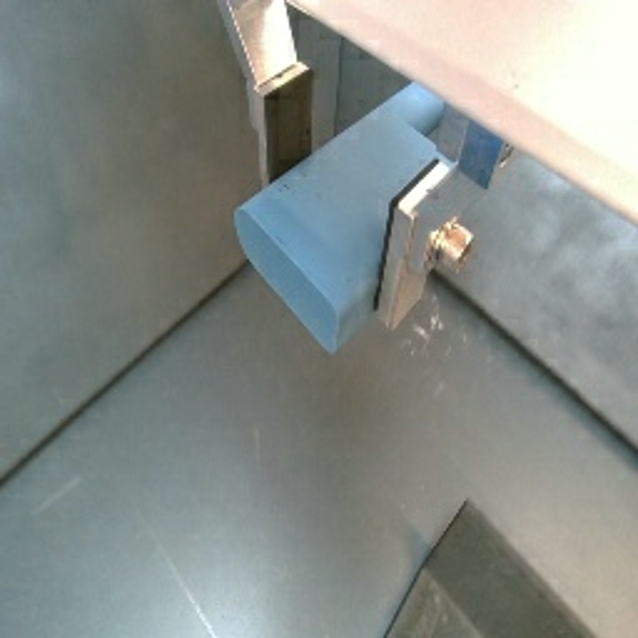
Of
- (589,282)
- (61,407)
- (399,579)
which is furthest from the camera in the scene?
(589,282)

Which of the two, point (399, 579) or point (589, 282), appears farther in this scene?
point (589, 282)

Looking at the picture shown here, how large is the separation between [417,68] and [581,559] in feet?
0.863

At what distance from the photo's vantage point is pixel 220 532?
234 millimetres

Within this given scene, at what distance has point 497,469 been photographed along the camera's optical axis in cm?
26.0

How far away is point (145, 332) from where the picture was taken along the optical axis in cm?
27.6

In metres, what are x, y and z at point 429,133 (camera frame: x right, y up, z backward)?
(0.058, 0.069, -0.191)

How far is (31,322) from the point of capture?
23.6 cm

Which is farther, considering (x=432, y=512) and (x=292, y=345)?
(x=292, y=345)

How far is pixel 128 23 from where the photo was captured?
0.837 ft

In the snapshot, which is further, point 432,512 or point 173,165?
point 173,165

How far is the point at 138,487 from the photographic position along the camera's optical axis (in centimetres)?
24.3

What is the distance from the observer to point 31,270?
0.769 feet

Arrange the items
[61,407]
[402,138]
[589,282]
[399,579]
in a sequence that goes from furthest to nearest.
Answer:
[589,282] → [61,407] → [399,579] → [402,138]

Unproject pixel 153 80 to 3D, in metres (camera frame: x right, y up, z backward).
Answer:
(-0.109, 0.124, -0.266)

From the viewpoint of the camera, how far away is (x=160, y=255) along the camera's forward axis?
0.911 feet

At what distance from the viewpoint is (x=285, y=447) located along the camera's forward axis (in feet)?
0.850

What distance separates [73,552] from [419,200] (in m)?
0.241

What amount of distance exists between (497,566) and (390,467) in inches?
2.92

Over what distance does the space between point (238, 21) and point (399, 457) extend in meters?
0.212

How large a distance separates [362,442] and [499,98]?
8.54 inches

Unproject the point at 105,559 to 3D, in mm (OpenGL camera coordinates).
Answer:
(-119, -104, -224)
